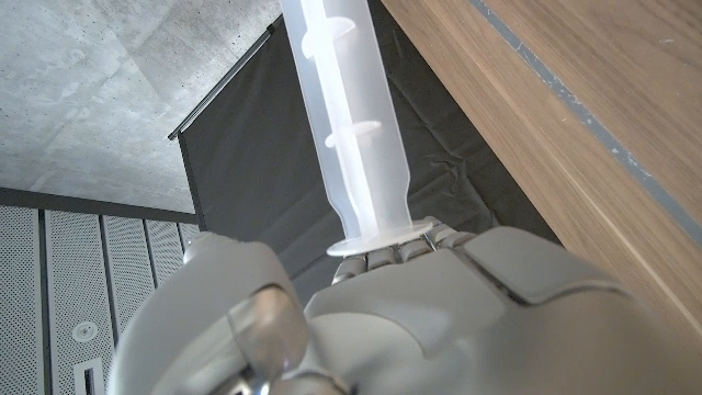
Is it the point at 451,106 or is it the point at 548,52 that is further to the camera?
the point at 451,106

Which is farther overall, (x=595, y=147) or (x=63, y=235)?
(x=63, y=235)

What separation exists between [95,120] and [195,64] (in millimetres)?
433

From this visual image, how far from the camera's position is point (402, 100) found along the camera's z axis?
63.8 cm

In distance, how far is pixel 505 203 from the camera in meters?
0.506

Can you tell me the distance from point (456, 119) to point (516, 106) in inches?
8.10

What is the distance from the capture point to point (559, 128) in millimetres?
313

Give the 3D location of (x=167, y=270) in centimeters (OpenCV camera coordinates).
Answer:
(-99.9, 34.1, 136.7)

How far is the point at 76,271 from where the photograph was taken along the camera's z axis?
1.056m

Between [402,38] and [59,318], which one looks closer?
[402,38]

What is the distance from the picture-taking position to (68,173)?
1.073 metres

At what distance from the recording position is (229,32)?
35.47 inches

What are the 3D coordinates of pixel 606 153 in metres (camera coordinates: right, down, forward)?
(0.286, -0.052, 0.268)

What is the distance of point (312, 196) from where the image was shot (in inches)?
27.43

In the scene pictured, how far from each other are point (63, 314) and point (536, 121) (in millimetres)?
1595

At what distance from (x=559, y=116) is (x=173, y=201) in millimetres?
1832

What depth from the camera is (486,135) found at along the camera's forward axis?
0.523 meters
